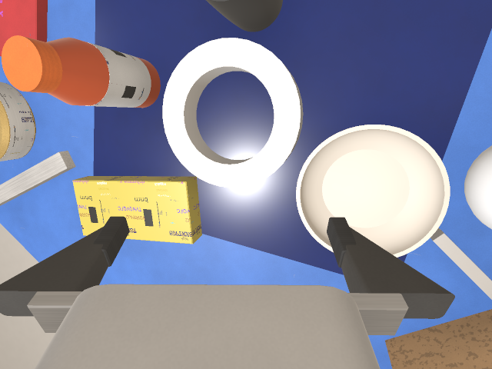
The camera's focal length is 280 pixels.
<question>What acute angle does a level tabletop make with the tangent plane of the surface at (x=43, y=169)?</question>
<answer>approx. 0 degrees</answer>
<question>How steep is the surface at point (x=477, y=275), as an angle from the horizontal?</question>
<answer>approx. 0 degrees</answer>
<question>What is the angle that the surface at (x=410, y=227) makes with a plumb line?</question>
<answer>approx. 46 degrees</answer>
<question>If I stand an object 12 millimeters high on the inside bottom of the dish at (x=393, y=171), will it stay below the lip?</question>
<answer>yep</answer>
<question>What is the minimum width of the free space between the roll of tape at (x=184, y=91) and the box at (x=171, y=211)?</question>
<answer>approx. 10 millimeters</answer>
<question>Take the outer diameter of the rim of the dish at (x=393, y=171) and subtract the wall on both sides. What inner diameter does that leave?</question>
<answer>approx. 100 millimeters</answer>
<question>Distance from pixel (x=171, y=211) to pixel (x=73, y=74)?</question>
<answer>approx. 132 millimeters</answer>
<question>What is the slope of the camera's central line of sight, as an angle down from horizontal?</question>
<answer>approx. 69 degrees</answer>
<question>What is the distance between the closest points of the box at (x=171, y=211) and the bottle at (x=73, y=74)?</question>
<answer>approx. 67 millimeters</answer>
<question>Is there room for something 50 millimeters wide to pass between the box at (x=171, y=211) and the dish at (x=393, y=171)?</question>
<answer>yep</answer>
